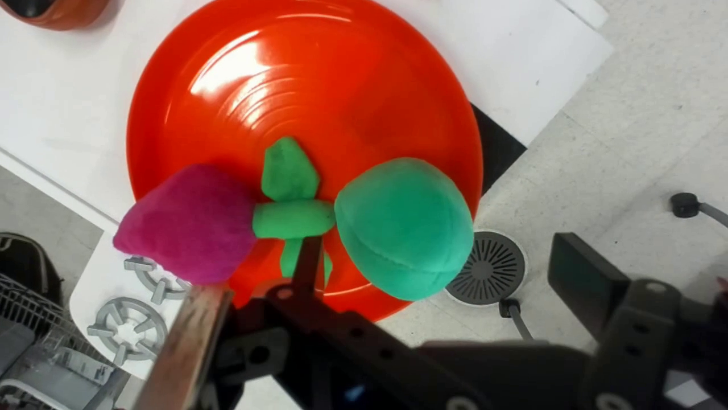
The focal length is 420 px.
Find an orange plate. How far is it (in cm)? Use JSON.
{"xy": [314, 70], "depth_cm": 21.0}
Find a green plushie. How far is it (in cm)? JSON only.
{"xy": [400, 206], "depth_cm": 17.6}
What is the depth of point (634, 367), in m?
0.080
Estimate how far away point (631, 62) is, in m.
0.931
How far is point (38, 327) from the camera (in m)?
1.204
